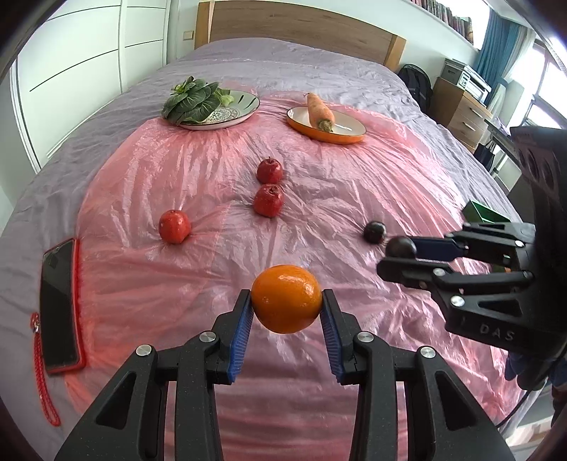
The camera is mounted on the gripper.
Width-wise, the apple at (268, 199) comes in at 3.1 cm.
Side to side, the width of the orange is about 3.6 cm.
